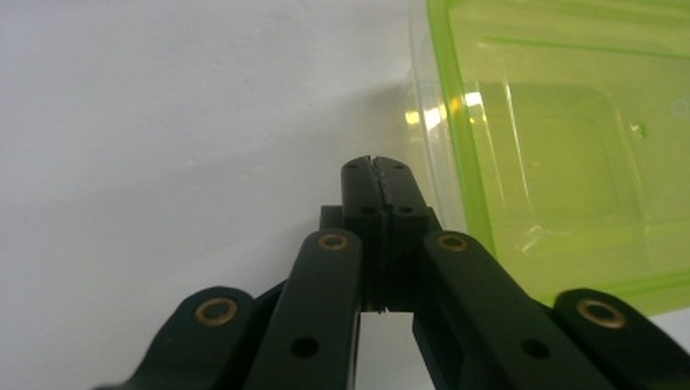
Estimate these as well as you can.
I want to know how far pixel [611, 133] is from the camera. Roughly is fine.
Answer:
around 200 mm
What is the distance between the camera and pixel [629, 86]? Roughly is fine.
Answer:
around 211 mm
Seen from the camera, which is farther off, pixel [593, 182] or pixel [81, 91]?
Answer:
pixel [593, 182]
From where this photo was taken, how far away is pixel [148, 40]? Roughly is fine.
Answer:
around 159 mm
